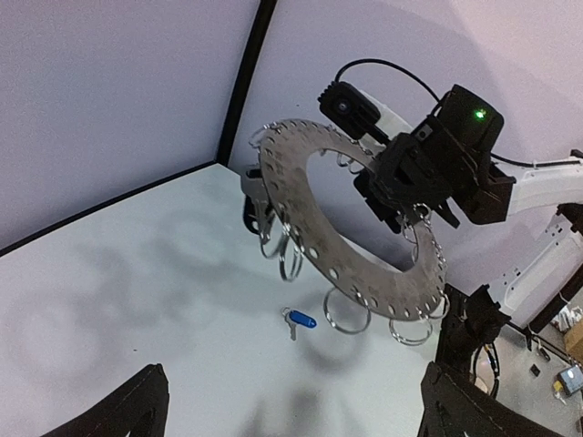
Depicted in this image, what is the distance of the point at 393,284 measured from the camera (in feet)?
0.460

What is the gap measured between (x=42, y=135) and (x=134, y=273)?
28.3 centimetres

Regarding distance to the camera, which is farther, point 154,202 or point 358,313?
point 154,202

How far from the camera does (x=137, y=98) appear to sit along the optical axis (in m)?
0.534

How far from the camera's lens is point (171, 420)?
307 mm

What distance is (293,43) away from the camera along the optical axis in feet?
2.239

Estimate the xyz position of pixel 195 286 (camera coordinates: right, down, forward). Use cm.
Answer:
(-14.9, 10.8, 49.4)

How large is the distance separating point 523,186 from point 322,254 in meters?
0.335

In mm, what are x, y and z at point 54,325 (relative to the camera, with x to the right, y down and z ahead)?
(-326, 147, 340)

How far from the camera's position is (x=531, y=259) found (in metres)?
0.410

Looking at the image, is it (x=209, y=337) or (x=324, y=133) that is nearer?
(x=324, y=133)

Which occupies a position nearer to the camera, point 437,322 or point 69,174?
point 69,174

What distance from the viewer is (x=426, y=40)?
543 mm

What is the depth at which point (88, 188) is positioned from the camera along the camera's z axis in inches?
21.41

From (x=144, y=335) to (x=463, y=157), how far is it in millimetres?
437

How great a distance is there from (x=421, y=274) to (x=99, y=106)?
0.563 m

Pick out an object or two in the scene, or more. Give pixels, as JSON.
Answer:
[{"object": "ring", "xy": [351, 273]}]

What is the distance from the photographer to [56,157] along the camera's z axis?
440mm
